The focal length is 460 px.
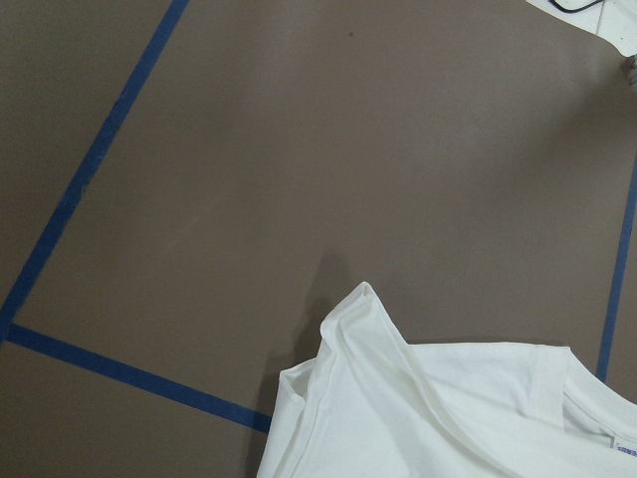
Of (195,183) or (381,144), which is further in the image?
(381,144)

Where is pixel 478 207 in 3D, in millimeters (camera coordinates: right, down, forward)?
(122, -26, 354)

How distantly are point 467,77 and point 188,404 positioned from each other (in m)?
0.321

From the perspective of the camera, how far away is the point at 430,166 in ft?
1.151

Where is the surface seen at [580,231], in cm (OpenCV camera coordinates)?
(21.2, -0.8, 37.5)

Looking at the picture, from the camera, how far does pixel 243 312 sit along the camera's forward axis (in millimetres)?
295

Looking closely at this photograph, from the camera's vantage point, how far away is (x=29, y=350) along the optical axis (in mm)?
261

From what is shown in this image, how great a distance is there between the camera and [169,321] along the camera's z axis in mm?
283

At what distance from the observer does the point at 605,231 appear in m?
0.381

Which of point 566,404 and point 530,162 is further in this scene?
point 530,162

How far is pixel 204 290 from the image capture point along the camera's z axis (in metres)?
0.292

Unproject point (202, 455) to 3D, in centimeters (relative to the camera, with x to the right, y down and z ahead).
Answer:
(-6.9, 12.6, 27.3)

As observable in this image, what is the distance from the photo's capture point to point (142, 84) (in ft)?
1.011

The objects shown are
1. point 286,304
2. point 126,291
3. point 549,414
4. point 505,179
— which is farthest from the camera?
point 505,179

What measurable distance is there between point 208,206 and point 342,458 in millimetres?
182

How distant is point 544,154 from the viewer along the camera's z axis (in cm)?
38.1

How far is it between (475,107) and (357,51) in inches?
4.11

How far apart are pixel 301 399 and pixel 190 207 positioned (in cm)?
14.0

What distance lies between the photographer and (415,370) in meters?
0.305

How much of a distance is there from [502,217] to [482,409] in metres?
0.143

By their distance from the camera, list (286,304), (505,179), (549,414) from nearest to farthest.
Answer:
(286,304)
(549,414)
(505,179)

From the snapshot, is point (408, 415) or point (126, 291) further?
point (408, 415)
